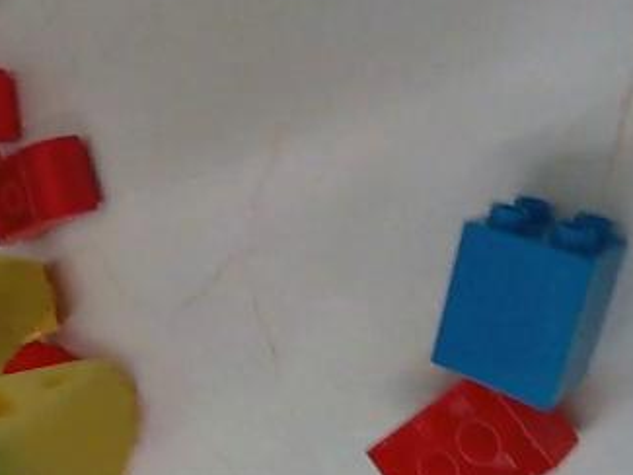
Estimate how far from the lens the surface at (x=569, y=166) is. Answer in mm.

Estimated at 202 mm.

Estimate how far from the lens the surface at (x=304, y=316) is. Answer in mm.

Estimated at 258 mm.

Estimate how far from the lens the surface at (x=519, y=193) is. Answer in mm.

Estimated at 211 mm.

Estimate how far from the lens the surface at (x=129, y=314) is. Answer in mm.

Estimated at 310 mm.

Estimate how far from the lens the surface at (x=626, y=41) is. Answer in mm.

Estimated at 190 mm.

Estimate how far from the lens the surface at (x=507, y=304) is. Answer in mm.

Estimated at 183 mm.

